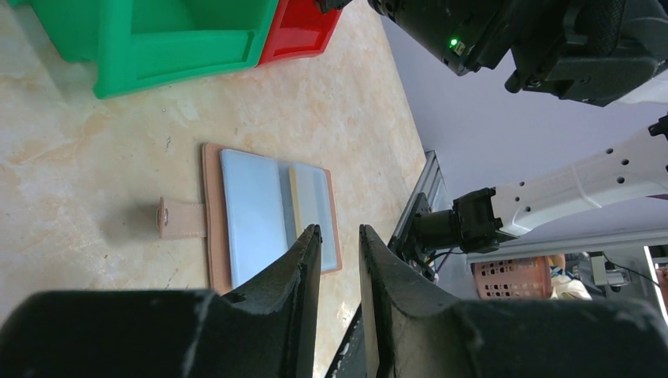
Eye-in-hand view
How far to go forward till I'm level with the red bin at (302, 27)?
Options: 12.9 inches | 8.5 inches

8.5 inches

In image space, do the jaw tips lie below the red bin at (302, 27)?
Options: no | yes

yes

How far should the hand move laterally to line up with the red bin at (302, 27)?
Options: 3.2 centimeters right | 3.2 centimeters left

3.2 centimeters left

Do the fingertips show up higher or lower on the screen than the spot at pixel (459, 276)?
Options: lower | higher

higher

